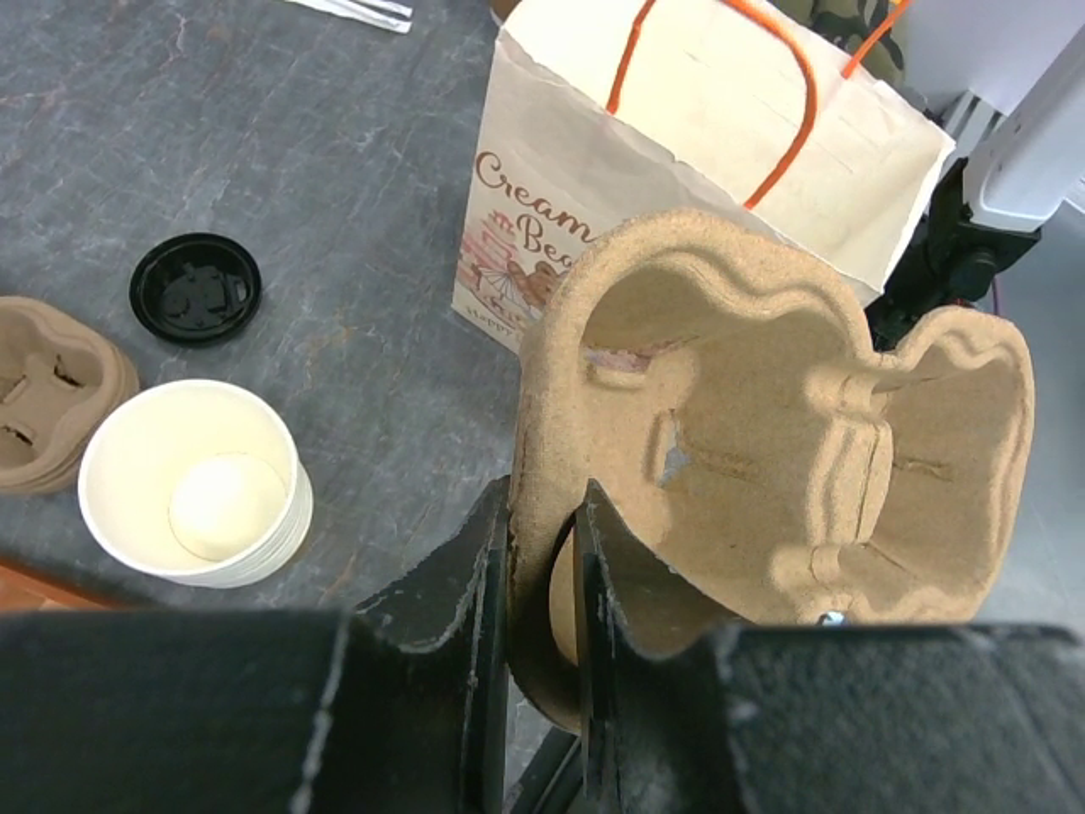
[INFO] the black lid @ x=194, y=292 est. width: 0.090 m
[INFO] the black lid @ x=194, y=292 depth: 0.500 m
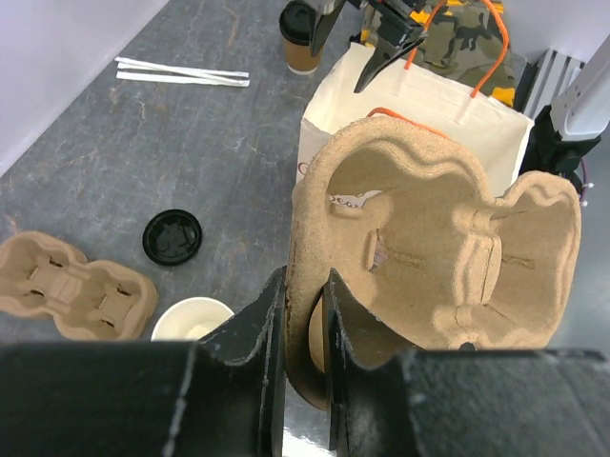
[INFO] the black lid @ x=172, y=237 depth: 0.582 m
